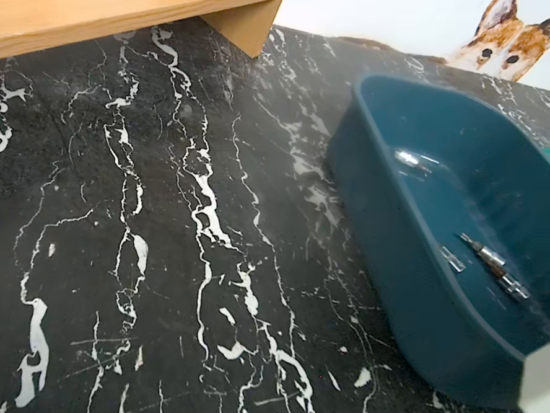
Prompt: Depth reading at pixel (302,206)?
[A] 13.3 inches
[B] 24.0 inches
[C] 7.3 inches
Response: [A] 13.3 inches

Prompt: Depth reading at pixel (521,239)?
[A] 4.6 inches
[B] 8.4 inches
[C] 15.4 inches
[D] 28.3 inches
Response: [C] 15.4 inches

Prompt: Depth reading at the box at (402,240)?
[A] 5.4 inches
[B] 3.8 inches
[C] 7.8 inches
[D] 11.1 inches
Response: [D] 11.1 inches

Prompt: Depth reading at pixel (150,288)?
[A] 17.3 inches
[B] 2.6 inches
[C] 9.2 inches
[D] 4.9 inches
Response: [C] 9.2 inches

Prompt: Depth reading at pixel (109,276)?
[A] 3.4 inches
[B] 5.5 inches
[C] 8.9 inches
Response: [C] 8.9 inches

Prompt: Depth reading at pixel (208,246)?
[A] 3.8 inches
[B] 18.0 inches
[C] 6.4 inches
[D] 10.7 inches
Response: [D] 10.7 inches

